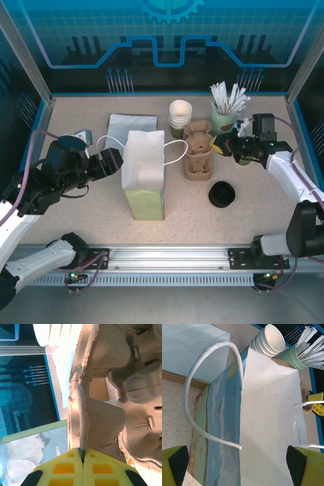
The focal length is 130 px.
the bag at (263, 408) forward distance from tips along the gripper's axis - 7.7 inches.
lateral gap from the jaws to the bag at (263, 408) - Right 2.2 inches.
